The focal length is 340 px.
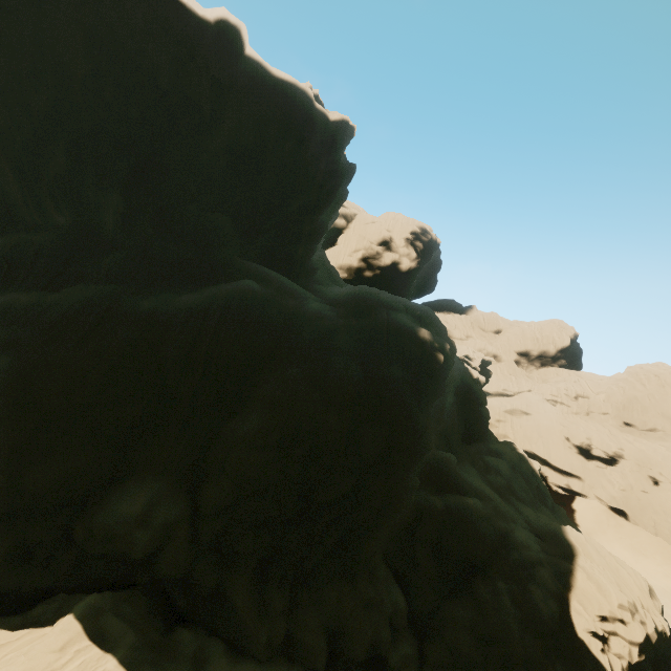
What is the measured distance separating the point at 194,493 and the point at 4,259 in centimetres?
2006

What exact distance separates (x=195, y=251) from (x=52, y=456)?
16.2 m

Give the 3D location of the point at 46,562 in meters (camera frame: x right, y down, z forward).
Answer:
(-13.99, 10.99, 16.25)

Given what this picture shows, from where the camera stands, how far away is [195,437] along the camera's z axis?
21.2m

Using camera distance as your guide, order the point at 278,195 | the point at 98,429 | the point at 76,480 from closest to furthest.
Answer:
the point at 76,480 < the point at 98,429 < the point at 278,195

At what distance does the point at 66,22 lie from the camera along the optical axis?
1872cm

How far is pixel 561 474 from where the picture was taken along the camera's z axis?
5484 centimetres

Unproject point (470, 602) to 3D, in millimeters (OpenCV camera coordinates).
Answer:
(8778, 17385, 21859)

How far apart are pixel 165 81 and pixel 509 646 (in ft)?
136

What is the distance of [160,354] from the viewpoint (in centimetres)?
2245

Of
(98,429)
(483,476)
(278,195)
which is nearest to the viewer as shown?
(98,429)

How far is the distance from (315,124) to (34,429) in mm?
31586

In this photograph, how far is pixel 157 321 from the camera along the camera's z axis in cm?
2305

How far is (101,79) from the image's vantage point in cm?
2030

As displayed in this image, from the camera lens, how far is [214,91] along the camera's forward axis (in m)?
25.7

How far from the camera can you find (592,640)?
1872 centimetres

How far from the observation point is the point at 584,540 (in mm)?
24547

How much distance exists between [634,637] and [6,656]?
29.3m

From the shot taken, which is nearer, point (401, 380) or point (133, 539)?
point (133, 539)

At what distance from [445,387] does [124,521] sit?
68.8ft

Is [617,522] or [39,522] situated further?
[617,522]

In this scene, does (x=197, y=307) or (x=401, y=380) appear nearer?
(x=401, y=380)

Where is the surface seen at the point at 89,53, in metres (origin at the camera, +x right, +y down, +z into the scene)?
(-14.35, -16.43, 19.58)
